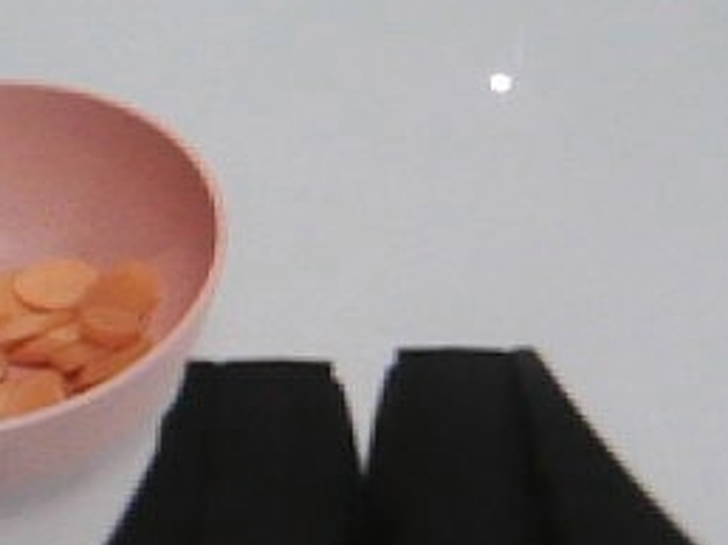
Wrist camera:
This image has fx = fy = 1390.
Can you tell how far the spot at (308, 60) is from the camera? (in meters) A rough figure will do.

approx. 0.53 m

Measure the straight-line distance from the spot at (585, 122) to the ham near (15, 340). (in meters) A rough figure will do.

approx. 0.23 m

In this picture, how far from the camera is the ham near (15, 340)? (in meters) A rough figure will do.

approx. 0.39 m

Distance from the spot at (334, 382) to the spot at (407, 286)? (in meters) A rough figure will do.

approx. 0.33 m

In this image, which is closer: the spot at (77, 26) or the spot at (672, 306)?

the spot at (672, 306)

Is the spot at (464, 77) farther from the camera than the spot at (407, 286), or is it the other way around?

the spot at (464, 77)

